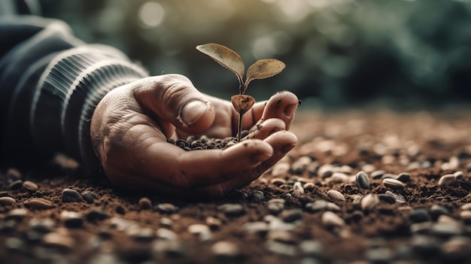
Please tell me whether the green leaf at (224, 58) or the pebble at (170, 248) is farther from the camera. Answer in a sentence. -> Of the green leaf at (224, 58) and the pebble at (170, 248), the more distant from the viewpoint is the green leaf.
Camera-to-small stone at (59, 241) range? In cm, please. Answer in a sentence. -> From the viewpoint of this photo, the small stone at (59, 241) is 36.5 cm away.
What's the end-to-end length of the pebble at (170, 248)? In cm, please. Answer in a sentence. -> The true length of the pebble at (170, 248), not its pixel size, is 1.9 cm.
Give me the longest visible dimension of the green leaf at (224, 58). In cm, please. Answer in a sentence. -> Taking its longest dimension, the green leaf at (224, 58) measures about 3.6 cm.
